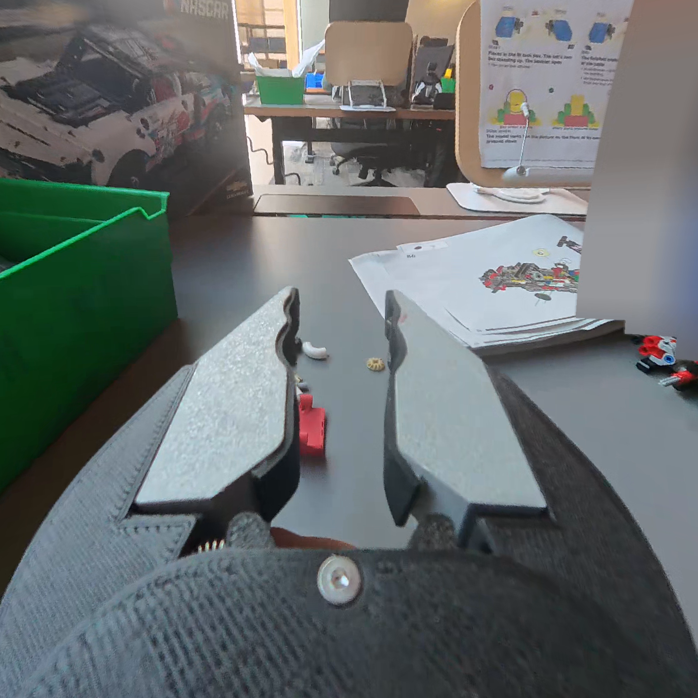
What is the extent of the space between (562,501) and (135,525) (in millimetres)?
72

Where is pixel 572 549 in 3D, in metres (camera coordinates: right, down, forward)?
(0.035, 0.031, 0.060)

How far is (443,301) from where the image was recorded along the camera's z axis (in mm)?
332

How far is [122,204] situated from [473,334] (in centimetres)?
28.1

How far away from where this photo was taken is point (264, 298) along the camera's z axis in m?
0.34

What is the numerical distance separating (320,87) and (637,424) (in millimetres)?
2511

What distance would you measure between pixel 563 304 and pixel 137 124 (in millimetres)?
495

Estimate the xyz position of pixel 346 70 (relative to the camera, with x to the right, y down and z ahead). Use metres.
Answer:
(-0.009, -1.175, 1.458)

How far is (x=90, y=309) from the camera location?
211mm

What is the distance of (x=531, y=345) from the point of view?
290 mm

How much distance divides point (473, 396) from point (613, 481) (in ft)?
0.58

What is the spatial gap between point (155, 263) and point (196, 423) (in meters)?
0.23

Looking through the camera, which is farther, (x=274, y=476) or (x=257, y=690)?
(x=274, y=476)

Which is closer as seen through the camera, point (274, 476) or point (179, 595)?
point (179, 595)

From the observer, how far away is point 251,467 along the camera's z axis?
7.0cm

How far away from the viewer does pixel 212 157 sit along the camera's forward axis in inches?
19.77

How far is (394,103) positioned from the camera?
62.93 inches

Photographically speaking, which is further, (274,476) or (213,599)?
(274,476)

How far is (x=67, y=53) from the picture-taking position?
0.33 metres

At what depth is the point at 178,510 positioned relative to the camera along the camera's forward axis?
6.4 centimetres

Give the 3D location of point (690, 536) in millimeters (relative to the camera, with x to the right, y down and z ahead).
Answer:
(165, 89, 184)
